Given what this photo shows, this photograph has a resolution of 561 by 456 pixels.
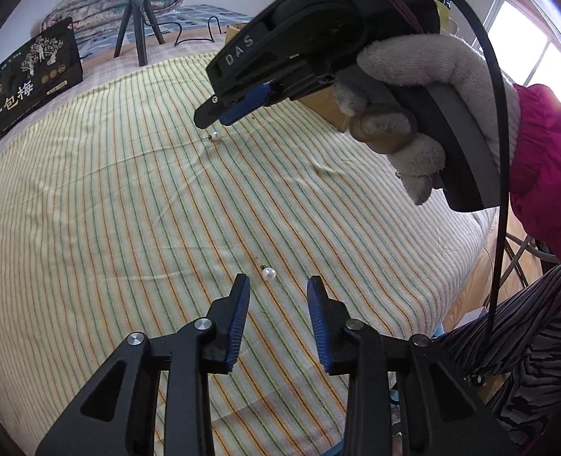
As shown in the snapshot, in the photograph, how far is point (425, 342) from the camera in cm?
6.3

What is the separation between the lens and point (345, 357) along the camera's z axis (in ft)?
0.216

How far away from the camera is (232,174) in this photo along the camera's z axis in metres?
0.179

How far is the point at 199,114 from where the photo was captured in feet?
0.505

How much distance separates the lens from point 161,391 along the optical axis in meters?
0.096

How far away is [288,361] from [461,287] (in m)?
0.208

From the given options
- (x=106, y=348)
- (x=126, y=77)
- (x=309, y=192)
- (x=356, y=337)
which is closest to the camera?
(x=356, y=337)

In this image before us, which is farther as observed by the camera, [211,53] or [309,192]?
[211,53]

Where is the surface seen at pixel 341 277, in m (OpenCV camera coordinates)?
(0.044, 0.035, 0.157)

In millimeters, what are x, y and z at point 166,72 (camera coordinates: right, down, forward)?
(-170, -233, 247)

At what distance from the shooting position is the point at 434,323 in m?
0.153

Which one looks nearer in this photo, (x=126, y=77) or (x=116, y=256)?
(x=116, y=256)

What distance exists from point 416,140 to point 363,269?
0.106m

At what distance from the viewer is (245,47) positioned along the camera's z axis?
73mm

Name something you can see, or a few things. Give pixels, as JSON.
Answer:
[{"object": "window", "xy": [532, 40]}]

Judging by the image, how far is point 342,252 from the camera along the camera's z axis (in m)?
0.166

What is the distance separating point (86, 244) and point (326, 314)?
171 millimetres

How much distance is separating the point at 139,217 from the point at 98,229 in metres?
0.038
